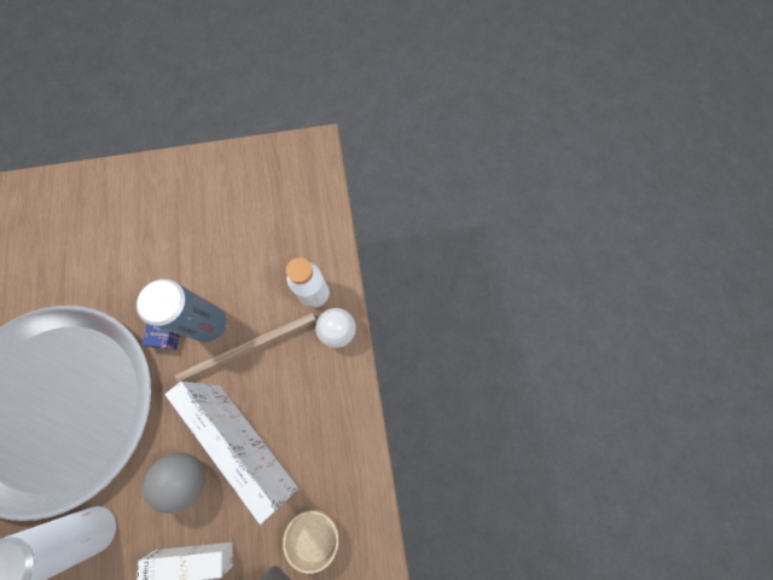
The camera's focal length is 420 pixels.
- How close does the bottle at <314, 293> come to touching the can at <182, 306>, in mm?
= 104
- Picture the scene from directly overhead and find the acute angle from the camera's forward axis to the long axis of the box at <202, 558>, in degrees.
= 85
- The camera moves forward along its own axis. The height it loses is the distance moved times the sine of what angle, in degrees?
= 75
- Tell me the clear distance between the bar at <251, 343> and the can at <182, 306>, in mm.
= 26
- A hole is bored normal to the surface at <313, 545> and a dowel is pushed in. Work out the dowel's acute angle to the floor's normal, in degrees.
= 0
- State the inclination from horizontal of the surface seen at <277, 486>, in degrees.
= 90
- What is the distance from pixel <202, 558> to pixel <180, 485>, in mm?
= 88
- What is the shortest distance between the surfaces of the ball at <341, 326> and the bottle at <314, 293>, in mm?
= 18
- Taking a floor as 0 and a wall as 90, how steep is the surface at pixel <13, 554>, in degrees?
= 0
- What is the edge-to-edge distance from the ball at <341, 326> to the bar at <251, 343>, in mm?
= 8
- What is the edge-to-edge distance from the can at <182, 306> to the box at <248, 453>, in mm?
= 62
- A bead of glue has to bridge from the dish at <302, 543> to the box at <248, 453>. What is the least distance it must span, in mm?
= 22
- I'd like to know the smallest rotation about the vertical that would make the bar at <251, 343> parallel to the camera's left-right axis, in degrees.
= 25
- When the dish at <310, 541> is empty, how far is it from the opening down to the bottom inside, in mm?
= 19
